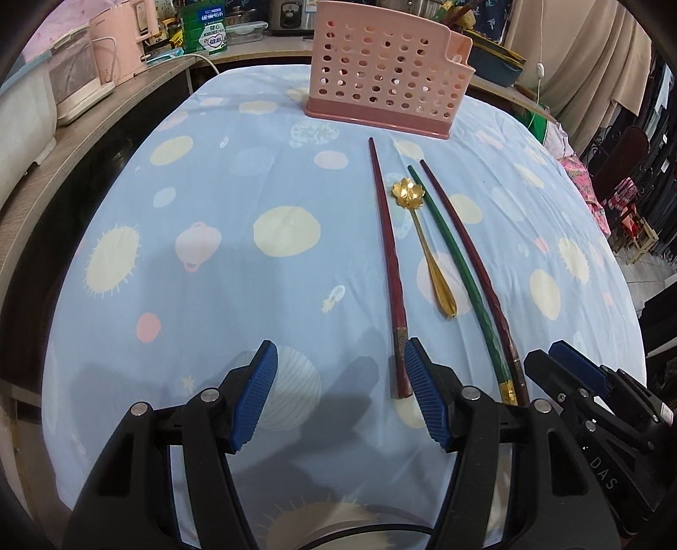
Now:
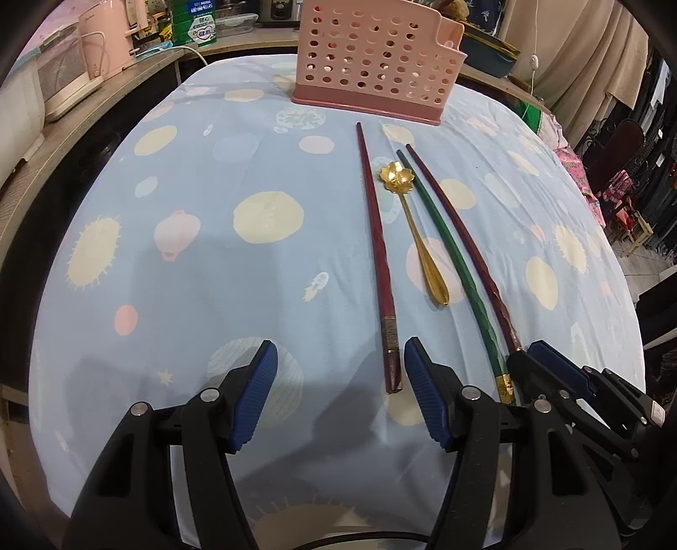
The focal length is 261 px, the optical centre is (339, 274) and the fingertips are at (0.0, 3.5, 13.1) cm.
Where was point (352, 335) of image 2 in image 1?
[367, 345]
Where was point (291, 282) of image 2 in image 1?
[309, 295]
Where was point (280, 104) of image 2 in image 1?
[294, 117]
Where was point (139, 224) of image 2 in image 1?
[159, 235]
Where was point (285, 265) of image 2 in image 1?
[304, 279]
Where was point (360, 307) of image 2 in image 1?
[374, 319]
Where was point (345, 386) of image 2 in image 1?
[359, 393]
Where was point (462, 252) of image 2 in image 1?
[469, 265]
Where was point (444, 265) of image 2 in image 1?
[452, 279]
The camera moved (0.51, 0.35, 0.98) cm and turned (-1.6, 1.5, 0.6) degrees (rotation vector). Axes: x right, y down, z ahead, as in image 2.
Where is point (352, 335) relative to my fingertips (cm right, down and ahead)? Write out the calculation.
Same point in image 1: (367, 345)
Lens distortion: small
With the camera's turn undone = (367, 345) rotated by (1.6, -1.5, -0.6) degrees = (361, 337)
Shift in x = 361 - 352 = 9 px, too small to triangulate
Estimated depth ~ 13.3 cm
Right of the camera = (x - centre x) * depth / focal length = (352 - 339) * 13.3 / 261 = 0.7 cm
Down from the camera = (y - centre y) * depth / focal length = (335 - 274) * 13.3 / 261 = 3.1 cm
Offset = (right, down, depth) - fingertips = (0.7, 3.1, 13.3) - (0.0, 3.5, 13.1) = (0.7, -0.4, 0.2) cm
Between the fingers? yes
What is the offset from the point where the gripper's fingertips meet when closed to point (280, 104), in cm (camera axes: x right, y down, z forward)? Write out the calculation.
Same point in image 1: (294, 117)
Lens distortion: too large to triangulate
Estimated depth ~ 23.9 cm
Right of the camera ~ -6.5 cm
Down from the camera ~ -18.9 cm
Offset = (right, down, depth) - fingertips = (-6.5, -18.9, 23.9) - (0.0, 3.5, 13.1) = (-6.5, -22.4, 10.8) cm
Between the fingers? no
